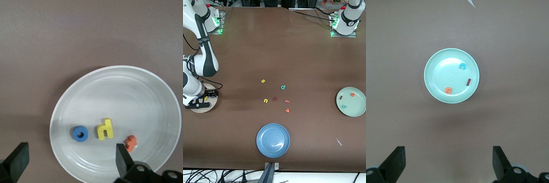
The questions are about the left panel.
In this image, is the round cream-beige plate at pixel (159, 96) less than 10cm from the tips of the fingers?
No
